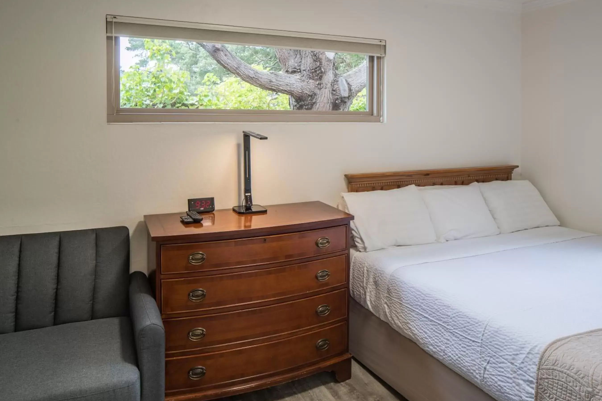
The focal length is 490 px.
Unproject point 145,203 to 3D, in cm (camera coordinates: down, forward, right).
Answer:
(2, 264, -84)

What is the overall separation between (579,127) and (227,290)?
2.68 m

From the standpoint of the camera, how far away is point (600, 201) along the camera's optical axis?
328cm

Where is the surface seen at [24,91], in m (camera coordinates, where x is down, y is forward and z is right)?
(-0.53, 2.37, -1.34)

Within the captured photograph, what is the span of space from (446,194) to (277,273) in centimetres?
140

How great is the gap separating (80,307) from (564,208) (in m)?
3.23

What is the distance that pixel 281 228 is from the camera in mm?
2364

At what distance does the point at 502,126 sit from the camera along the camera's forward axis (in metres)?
3.72

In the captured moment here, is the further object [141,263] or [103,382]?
[141,263]

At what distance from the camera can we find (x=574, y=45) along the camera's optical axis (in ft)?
10.9

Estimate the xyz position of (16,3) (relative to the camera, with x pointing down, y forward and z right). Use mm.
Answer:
(-933, 2317, -1348)

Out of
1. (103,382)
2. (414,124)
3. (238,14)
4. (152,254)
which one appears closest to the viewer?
(103,382)

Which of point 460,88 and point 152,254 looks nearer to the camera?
point 152,254

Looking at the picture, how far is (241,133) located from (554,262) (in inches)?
72.4

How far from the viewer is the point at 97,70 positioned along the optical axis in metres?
2.48

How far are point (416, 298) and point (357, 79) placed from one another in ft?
5.34

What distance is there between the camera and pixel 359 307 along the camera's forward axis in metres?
2.77

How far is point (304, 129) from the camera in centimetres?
299

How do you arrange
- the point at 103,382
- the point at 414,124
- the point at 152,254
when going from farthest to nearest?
the point at 414,124
the point at 152,254
the point at 103,382

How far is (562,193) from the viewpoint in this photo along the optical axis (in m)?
3.52

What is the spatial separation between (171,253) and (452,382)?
1338 mm

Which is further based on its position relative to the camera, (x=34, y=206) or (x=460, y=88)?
(x=460, y=88)

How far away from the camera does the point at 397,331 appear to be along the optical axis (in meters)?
2.43
